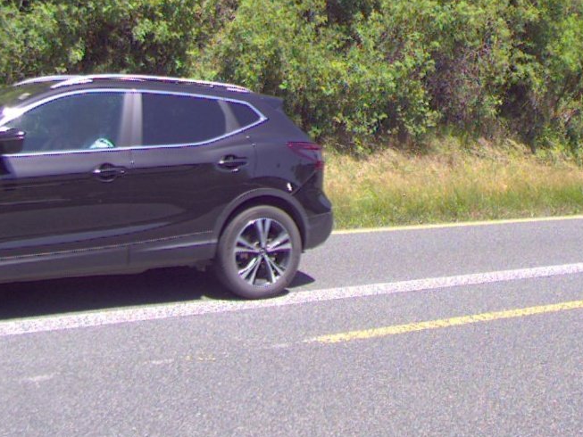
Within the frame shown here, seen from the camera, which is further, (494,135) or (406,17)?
(494,135)

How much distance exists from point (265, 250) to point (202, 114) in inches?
57.7

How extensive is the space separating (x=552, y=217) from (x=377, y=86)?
5345mm

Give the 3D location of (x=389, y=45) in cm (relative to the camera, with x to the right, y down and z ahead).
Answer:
(188, -317, 1655)

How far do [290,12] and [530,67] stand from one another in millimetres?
5821

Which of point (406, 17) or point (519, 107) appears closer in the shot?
point (406, 17)

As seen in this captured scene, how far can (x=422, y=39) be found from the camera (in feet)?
49.4

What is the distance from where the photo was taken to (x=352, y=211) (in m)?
7.00

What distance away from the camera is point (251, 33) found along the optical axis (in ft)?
40.9

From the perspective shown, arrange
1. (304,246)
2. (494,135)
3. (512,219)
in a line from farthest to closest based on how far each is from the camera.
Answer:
(494,135)
(512,219)
(304,246)

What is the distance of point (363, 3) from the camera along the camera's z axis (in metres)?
17.4

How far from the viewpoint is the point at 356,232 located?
7.16 m

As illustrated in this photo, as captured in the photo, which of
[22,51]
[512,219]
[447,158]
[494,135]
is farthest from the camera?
[494,135]

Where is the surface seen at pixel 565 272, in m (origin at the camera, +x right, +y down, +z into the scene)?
(2.39, 0.44, 7.78)

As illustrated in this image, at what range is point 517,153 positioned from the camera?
16366 millimetres

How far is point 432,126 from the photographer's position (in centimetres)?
1642

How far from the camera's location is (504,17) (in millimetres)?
17294

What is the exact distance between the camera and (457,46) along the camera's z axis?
16095mm

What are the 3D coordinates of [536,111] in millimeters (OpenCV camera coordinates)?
(5101, -2137, 18187)

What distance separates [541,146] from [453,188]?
5467 millimetres

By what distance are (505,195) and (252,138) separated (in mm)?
6698

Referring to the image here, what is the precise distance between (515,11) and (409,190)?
1064 centimetres

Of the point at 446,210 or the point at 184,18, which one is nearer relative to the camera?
the point at 446,210
